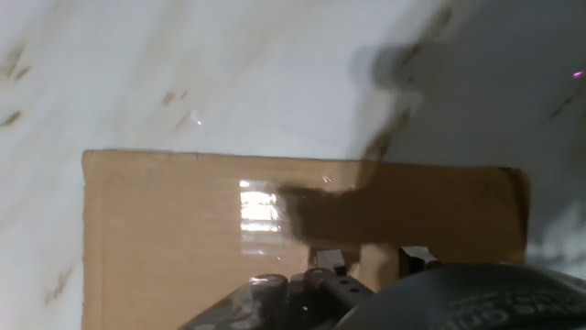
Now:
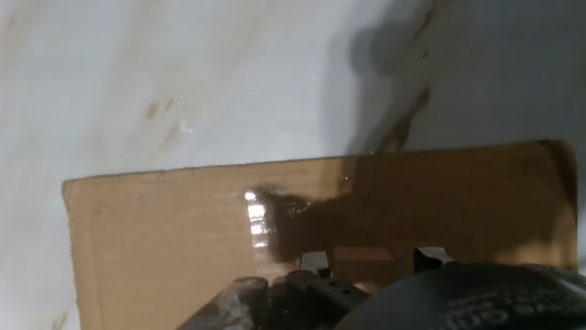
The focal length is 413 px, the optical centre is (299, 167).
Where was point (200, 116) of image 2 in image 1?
[209, 109]
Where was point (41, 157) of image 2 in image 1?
[67, 127]
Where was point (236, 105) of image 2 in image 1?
[242, 104]
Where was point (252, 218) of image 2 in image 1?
[243, 204]
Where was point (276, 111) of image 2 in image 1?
[277, 113]
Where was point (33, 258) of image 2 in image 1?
[48, 214]
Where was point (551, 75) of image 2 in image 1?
[519, 111]
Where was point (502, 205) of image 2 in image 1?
[462, 219]
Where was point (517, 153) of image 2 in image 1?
[481, 175]
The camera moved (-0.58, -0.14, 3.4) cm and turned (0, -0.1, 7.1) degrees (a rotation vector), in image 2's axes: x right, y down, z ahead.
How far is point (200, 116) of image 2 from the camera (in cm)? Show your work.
Same point in image 1: (209, 109)
Lens distortion: small
Without the rotation = (209, 109) rotated by (0, 0.1, -7.1) degrees = (203, 121)
Disparity in y = 121 − 116 = 5 px, too small to triangulate
Depth ≈ 24.0 cm
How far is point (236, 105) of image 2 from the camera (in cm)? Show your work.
Same point in image 1: (242, 104)
Lens distortion: small
Without the rotation = (242, 104) rotated by (0, 0.1, -7.1) degrees = (235, 111)
Disparity in y = 111 − 105 = 6 px, too small to triangulate
Depth ≈ 23.9 cm
